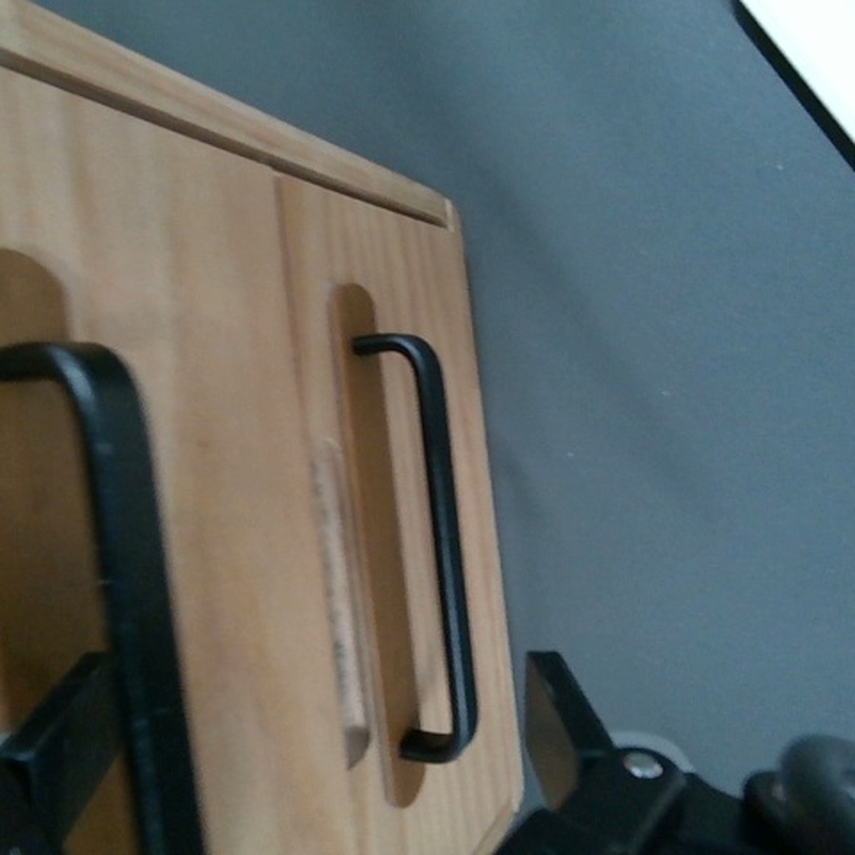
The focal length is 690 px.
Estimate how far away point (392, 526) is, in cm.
28.1
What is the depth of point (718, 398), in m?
0.316
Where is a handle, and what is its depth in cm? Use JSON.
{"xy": [95, 378], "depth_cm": 13.0}
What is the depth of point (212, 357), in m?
0.201
